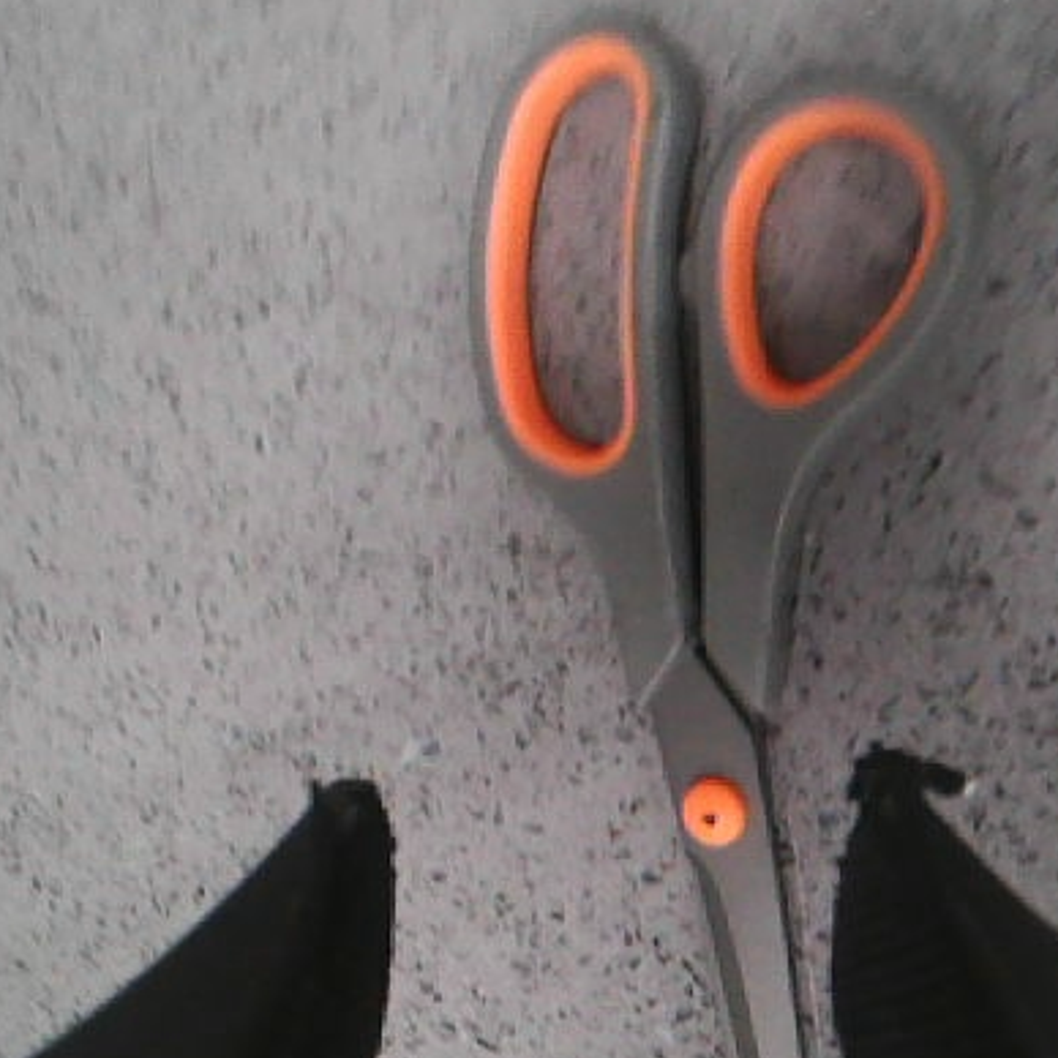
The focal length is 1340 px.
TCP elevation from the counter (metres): 0.09
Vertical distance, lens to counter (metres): 0.19
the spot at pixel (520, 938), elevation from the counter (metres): 0.00
